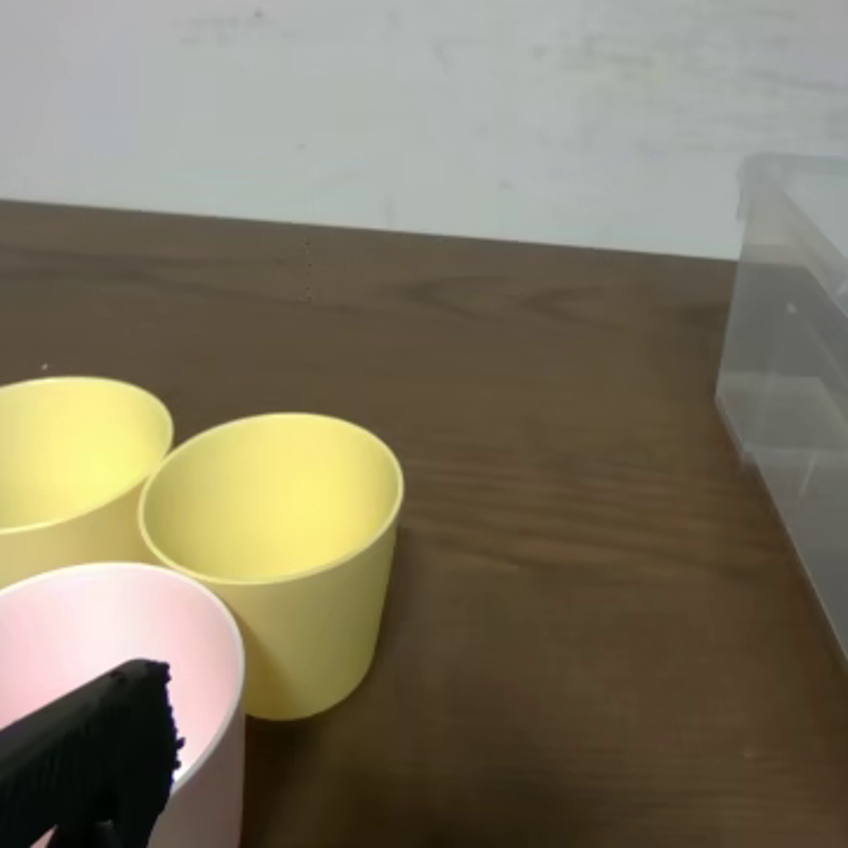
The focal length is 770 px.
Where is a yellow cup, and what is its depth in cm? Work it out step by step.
Location: (274, 495)
Opposite edges: (226, 424), (368, 663)
Size in the image = √((368 - 226)² + (663 - 424)²) = 278 px
Actual size ≈ 9.5 cm
Distance = focal length · actual size / size in the image = 770 · 9.5 / 278 = 26.3 cm
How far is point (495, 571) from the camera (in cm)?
32.9
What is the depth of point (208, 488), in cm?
25.5
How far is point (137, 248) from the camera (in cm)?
53.4
